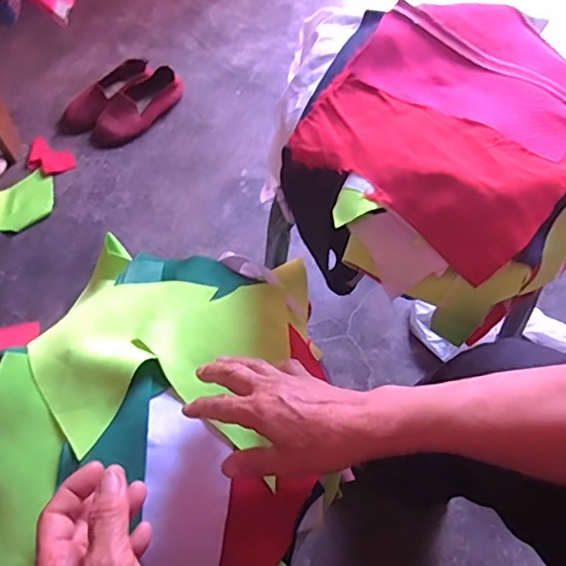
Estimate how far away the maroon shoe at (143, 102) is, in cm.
108.4
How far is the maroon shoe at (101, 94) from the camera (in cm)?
110.7
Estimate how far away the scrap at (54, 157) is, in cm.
105.0
